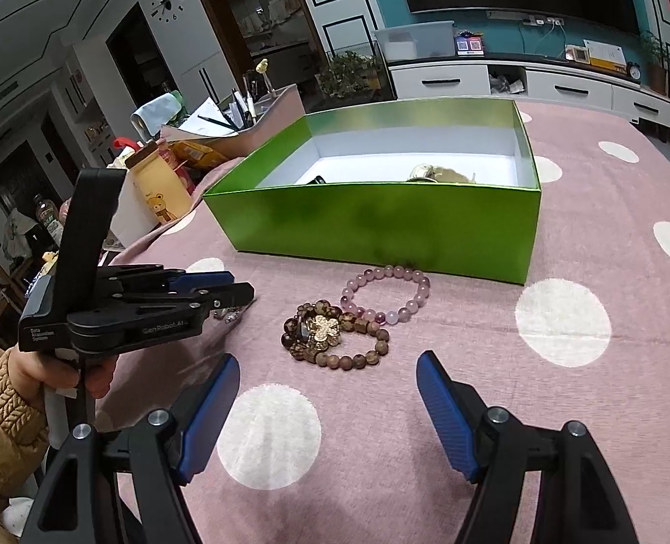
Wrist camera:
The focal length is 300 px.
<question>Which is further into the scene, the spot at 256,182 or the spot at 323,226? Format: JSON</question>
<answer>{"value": "spot at 256,182"}</answer>
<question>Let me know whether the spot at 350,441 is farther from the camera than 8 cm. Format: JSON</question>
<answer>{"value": true}</answer>
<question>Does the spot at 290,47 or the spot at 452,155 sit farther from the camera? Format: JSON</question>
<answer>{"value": "spot at 290,47"}</answer>
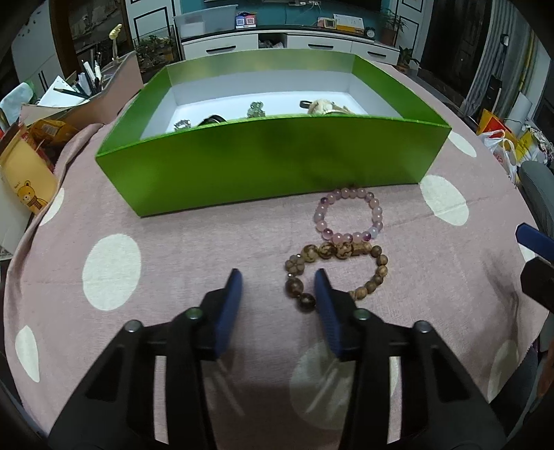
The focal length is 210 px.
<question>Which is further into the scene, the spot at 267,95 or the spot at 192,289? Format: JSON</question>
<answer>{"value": "spot at 267,95"}</answer>
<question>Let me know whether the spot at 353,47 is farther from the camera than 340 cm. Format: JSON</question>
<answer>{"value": false}</answer>
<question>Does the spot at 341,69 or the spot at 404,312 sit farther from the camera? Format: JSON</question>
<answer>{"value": "spot at 341,69"}</answer>
